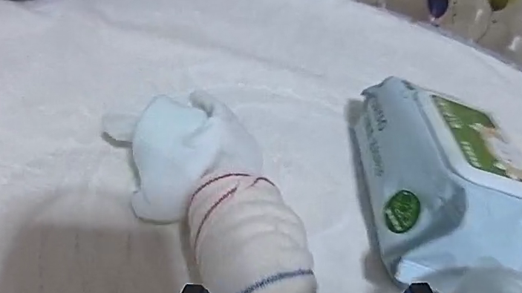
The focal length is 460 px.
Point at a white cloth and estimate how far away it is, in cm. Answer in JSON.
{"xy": [179, 142], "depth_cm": 20.4}
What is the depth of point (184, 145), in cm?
20.4
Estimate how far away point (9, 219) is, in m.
0.188
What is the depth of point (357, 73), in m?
0.396
